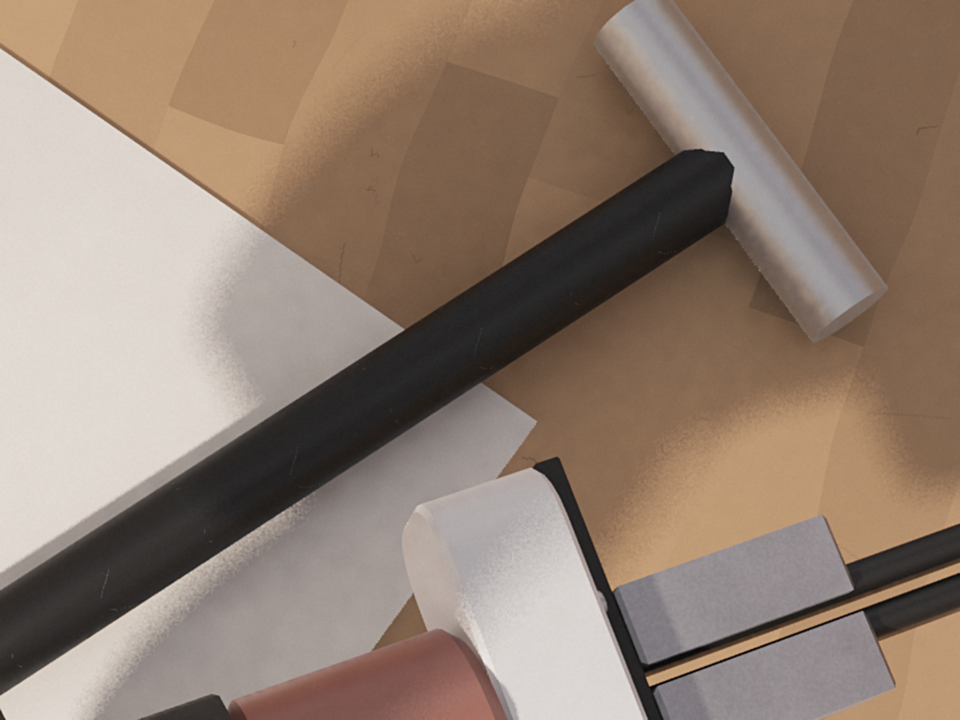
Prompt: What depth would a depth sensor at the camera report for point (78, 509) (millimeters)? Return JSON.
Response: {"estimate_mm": 626}

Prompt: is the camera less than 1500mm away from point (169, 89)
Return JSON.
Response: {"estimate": true}

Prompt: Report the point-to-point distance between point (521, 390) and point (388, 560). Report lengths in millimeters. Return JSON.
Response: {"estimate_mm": 63}

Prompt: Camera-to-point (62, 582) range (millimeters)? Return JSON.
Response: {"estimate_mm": 595}

